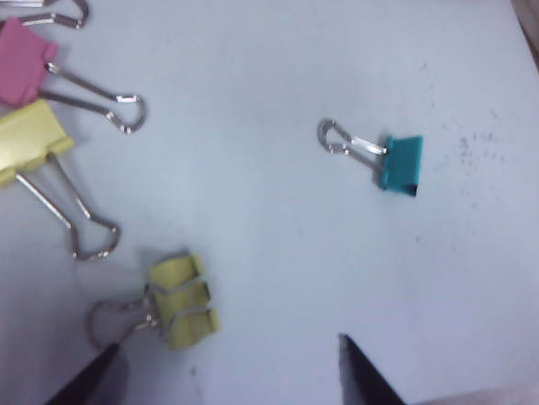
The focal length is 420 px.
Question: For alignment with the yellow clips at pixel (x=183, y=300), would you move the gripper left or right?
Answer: left

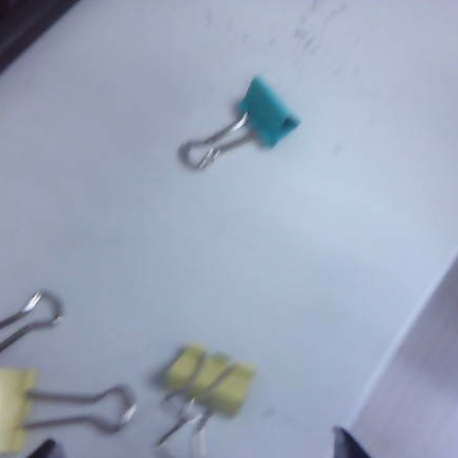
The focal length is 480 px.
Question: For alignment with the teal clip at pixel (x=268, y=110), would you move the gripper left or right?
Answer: right

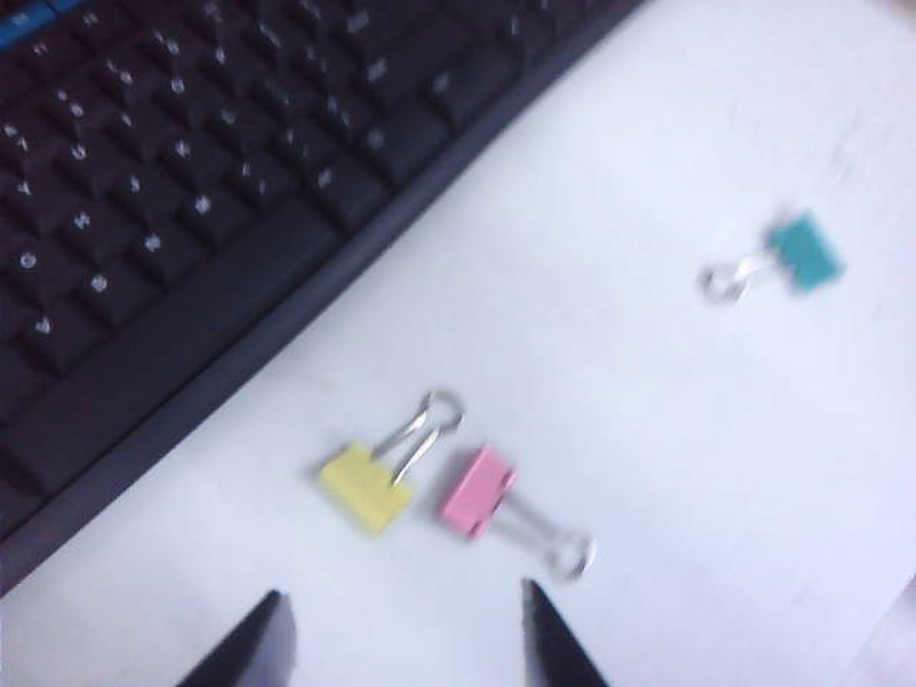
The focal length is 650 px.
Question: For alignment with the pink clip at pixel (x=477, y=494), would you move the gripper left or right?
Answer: right

